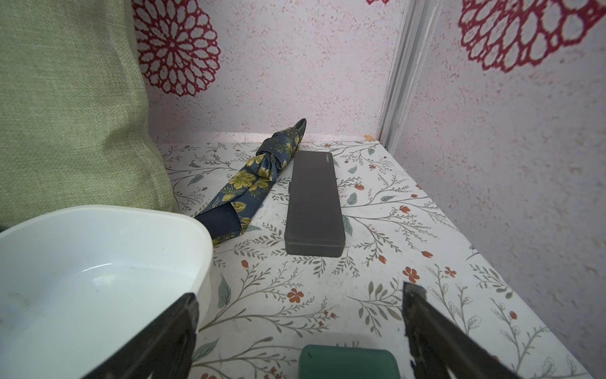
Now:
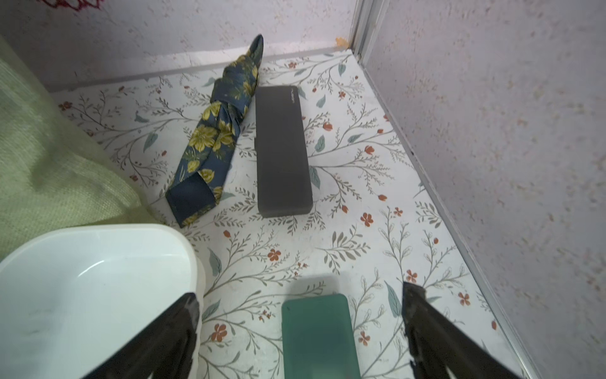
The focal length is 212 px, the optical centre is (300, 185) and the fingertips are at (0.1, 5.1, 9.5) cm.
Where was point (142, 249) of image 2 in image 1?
[154, 256]
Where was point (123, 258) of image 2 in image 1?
[130, 265]
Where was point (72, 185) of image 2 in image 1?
[130, 161]
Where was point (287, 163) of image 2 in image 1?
[320, 204]
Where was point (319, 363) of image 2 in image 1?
out of view
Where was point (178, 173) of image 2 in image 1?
[212, 202]
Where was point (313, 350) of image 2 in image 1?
out of view
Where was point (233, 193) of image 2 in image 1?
[260, 227]
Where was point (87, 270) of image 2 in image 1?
[89, 270]
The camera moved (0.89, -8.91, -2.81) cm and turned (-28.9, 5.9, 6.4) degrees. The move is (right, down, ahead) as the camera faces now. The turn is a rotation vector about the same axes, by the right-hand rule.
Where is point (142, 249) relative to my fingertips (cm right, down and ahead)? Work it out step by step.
Match in image 1: (154, 256)
Lens distortion: small
Corrected for the turn = (154, 256) rotated by (28.9, -5.9, -6.4) degrees = (132, 165)
Disparity in y = 165 − 249 = -84 px
Pixels from centre = 165 − 185 = -20 px
Depth = (focal length × move down − pixels from centre × move ahead) ÷ disparity = (212 × (-8.91) − (-20) × (-2.81)) ÷ (-84) = (-1888.92 − 56.2) ÷ (-84) = -1945.12 ÷ (-84) = 23.2 cm
Right of the camera ≈ -17.3 cm
Down from the camera ≈ 6.6 cm
Offset = (right, down, depth) − fingertips = (-17.3, 6.6, 23.2) − (0.1, 5.1, 9.5) = (-17.4, 1.5, 13.7) cm
Is that point where the fingertips would close? no
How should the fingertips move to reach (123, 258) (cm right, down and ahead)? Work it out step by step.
Match in image 1: (130, 265)
Lens distortion: small
Corrected for the turn = (130, 265) rotated by (28.9, -5.9, -6.4) degrees = (111, 176)
Disparity in y = 176 − 258 = -82 px
Pixels from centre = 176 − 185 = -9 px
Depth = (focal length × move down − pixels from centre × move ahead) ÷ disparity = (212 × (-8.91) − (-9) × (-2.81)) ÷ (-82) = (-1888.92 − 25.29) ÷ (-82) = -1914.21 ÷ (-82) = 23.3 cm
Right of the camera ≈ -19.5 cm
Down from the camera ≈ 7.5 cm
Offset = (right, down, depth) − fingertips = (-19.5, 7.5, 23.3) − (0.1, 5.1, 9.5) = (-19.6, 2.4, 13.8) cm
Is that point where the fingertips would close? no
